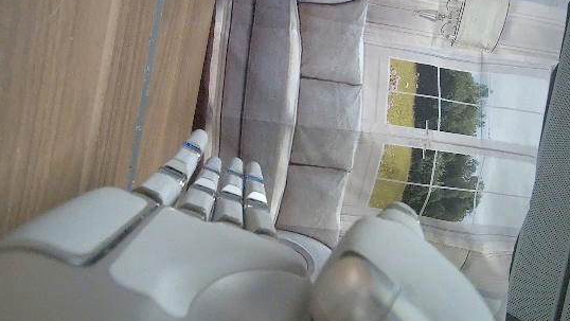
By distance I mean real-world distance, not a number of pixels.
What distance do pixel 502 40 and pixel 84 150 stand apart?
87.2 centimetres

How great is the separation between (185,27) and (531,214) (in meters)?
1.64

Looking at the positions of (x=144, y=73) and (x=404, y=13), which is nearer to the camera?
(x=144, y=73)

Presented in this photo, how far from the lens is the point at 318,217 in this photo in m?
0.59

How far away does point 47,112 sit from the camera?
0.474 ft

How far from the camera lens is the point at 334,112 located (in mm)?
553

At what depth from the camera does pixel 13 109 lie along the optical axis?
4.82 inches

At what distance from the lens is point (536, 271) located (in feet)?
3.71

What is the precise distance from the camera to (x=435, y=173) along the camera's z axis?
1.911 feet

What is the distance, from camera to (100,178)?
21.5 centimetres

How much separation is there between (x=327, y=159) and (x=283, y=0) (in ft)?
1.16

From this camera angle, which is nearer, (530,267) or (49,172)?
(49,172)

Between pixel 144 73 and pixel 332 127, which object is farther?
pixel 332 127

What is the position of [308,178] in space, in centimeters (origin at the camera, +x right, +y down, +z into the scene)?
(5.7, 4.2, 58.0)

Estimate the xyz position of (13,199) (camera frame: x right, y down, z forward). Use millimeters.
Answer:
(-162, 22, 130)

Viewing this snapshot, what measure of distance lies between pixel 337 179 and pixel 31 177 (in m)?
0.53

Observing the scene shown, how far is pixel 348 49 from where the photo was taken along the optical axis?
575 millimetres
